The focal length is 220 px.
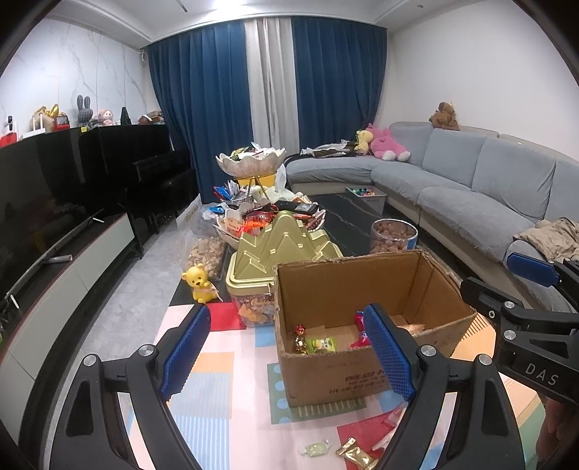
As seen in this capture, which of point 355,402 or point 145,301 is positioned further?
point 145,301

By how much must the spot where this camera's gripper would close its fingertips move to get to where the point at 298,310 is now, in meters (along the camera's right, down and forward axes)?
(0.018, 0.066, 0.211)

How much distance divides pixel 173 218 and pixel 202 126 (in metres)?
1.106

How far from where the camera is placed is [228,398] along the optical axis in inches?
10.50

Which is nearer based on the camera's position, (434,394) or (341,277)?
(434,394)

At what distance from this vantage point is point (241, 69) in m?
1.910

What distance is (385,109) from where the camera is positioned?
7.637 ft

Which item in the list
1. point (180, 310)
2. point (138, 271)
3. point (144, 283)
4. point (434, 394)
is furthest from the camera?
point (138, 271)

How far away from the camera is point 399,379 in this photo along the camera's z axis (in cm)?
6.6

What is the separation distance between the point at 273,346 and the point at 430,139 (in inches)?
88.70

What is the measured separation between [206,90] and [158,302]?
7.490ft

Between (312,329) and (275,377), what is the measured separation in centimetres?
10.6

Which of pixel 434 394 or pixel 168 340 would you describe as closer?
pixel 434 394

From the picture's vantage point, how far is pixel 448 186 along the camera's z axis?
119.6cm

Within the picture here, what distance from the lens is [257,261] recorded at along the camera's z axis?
36.0cm

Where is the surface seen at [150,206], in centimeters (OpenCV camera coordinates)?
(-123.4, -35.6, 172.8)

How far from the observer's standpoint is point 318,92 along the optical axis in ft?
7.125

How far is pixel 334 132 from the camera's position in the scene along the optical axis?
96.28 inches

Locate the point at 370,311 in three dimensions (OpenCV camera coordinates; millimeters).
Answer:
(43, 33, 105)

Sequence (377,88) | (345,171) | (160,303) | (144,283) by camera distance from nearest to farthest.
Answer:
(160,303) < (144,283) < (345,171) < (377,88)

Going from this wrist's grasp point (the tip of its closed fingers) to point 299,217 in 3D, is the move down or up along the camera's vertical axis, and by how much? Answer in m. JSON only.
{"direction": "up", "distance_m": 0.102}

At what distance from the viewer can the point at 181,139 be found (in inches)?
88.75

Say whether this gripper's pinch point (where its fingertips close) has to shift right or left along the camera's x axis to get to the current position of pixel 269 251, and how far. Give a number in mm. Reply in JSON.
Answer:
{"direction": "left", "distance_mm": 28}

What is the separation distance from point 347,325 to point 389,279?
0.113 metres

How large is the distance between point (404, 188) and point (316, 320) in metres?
1.338

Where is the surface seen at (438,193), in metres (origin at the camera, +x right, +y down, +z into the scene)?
(0.857, -0.298, 1.023)

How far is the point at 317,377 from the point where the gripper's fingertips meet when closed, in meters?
0.125
